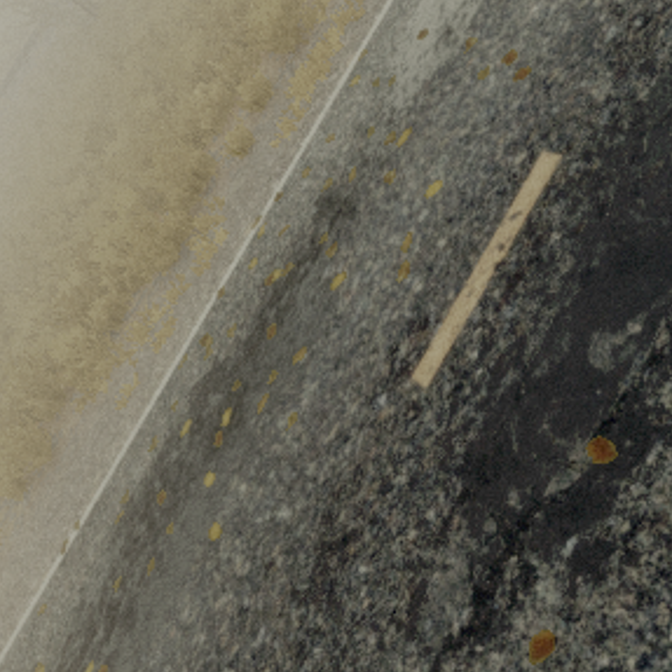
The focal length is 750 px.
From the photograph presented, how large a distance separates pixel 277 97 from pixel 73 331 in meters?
3.70

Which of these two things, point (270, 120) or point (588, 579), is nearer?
point (588, 579)

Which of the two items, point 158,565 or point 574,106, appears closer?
point 574,106

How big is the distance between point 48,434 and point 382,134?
5689mm

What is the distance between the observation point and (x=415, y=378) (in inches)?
166

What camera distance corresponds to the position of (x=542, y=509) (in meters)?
3.15

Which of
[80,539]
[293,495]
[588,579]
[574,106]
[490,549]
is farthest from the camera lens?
[80,539]

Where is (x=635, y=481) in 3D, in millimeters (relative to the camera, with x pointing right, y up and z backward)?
(1209, -582, -2851)

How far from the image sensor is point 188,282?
8.60m

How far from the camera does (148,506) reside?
6.33 m

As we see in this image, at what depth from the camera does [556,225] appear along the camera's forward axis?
3.83 meters

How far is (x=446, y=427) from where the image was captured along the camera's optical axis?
12.6 ft

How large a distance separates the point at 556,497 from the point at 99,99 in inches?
621

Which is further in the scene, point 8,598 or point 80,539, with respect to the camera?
point 8,598

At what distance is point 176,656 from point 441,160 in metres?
3.64

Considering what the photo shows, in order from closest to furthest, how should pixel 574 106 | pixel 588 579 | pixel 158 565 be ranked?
pixel 588 579
pixel 574 106
pixel 158 565

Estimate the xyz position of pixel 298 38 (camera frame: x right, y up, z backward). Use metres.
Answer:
(-0.38, 3.58, -9.22)

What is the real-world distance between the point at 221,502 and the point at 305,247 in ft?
6.91

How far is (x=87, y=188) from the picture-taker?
14309mm

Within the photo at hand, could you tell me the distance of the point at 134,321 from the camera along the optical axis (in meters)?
8.78

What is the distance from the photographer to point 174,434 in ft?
21.6

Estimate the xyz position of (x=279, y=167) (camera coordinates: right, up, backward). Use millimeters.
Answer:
(-520, 1743, -7932)

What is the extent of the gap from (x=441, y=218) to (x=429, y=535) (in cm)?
205
